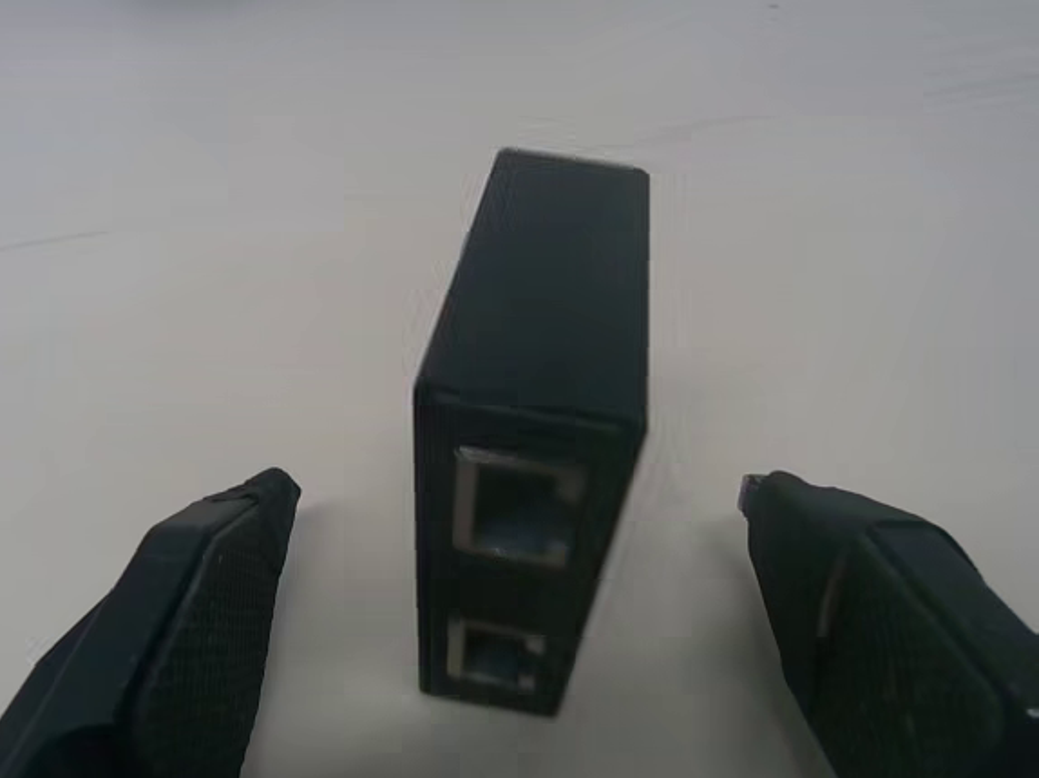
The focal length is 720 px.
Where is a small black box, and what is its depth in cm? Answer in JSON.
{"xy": [542, 407], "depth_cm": 6.2}
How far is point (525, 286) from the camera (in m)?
0.075
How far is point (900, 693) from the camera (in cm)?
6.3
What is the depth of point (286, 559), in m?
0.105
